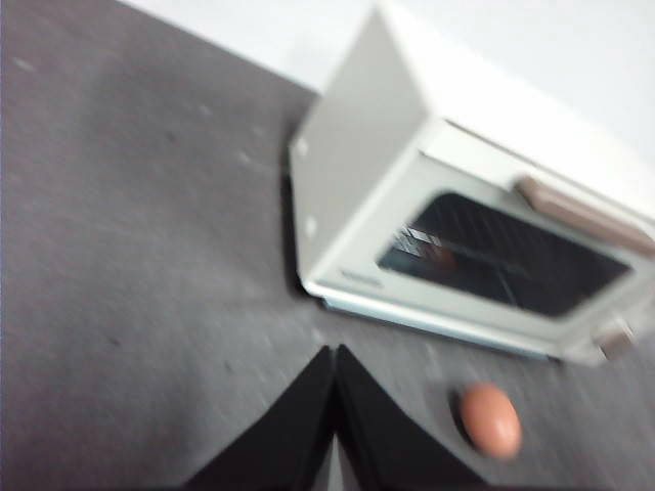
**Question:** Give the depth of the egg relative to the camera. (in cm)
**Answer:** Close to 37.6cm.

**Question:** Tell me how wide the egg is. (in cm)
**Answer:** Roughly 4.5cm.

